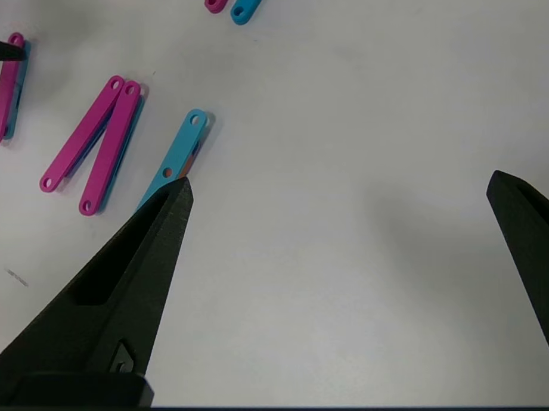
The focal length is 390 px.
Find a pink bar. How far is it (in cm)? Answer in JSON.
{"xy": [99, 110], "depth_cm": 36.0}
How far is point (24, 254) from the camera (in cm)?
36.6
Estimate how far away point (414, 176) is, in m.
0.274
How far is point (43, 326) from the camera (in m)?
0.071
